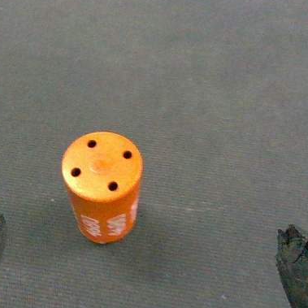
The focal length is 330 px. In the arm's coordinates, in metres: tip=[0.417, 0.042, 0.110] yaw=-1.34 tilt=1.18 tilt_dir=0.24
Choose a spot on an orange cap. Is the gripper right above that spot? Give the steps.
Orange cap: pixel (102, 185)
Where the gripper would land: (127, 302)
Gap right in the picture ≈ -0.015 m
Gap up in the picture ≈ 0.042 m
Picture right, in the arm's axes = (cos(yaw), sin(yaw)) = (cos(-1.34), sin(-1.34)) = (0.229, -0.973)
Picture up, in the arm's axes = (-sin(yaw), cos(yaw)) = (0.973, 0.229)
Move = gap right × picture right + gap up × picture up = -0.015 × (0.229, -0.973) + 0.042 × (0.973, 0.229) = (0.037, 0.024) m
Goal = tip + move = (0.417, 0.042) + (0.037, 0.024) = (0.454, 0.066) m
Distance to move = √(0.037² + 0.024²) = 0.044 m
Lined up (within 0.02 m)? 0.044 ≥ 0.02, so no
